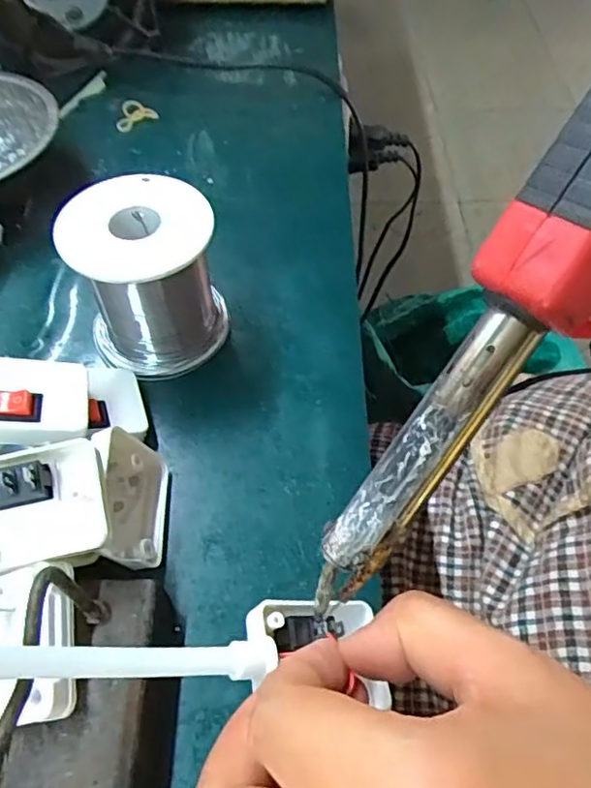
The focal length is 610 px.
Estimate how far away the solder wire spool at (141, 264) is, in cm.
28.0
